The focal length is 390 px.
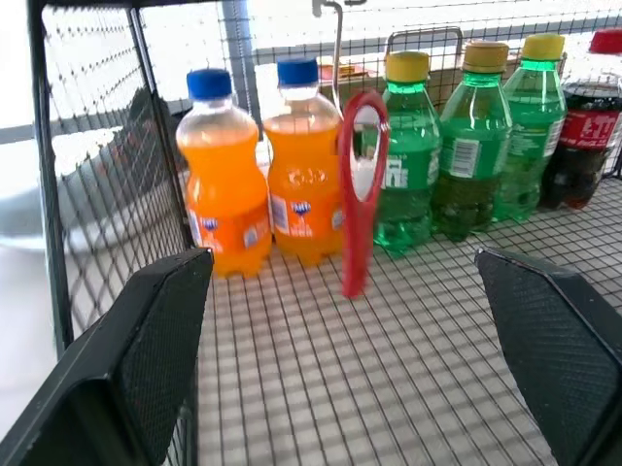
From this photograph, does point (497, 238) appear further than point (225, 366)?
Yes

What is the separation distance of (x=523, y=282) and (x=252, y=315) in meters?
0.223

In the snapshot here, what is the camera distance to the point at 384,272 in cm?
31.5

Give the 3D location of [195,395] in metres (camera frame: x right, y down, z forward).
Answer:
(-0.068, 0.096, 0.226)

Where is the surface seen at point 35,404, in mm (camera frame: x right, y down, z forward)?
(-40, 25, 55)

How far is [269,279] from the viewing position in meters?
0.314

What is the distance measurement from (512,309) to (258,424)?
16.8 cm

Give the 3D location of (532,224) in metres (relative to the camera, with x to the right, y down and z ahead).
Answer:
(0.214, -0.009, 0.369)

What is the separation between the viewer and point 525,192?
0.365 metres

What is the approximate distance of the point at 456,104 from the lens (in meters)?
0.305

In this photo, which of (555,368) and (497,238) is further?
(497,238)

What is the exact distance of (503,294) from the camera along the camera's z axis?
0.289 ft

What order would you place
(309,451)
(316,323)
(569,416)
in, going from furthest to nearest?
(316,323), (309,451), (569,416)

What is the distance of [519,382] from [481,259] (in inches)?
1.25

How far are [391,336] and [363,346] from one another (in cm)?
2.0

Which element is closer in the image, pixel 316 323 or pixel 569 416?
pixel 569 416

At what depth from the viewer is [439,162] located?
32.2 centimetres

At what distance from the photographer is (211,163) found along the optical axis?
0.260 metres

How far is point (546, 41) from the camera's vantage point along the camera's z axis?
29.6 centimetres

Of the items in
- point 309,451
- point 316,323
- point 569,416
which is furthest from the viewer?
point 316,323

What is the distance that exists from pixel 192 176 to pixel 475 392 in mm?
230

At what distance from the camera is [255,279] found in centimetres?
31.4

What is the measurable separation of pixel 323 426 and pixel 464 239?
0.222 meters
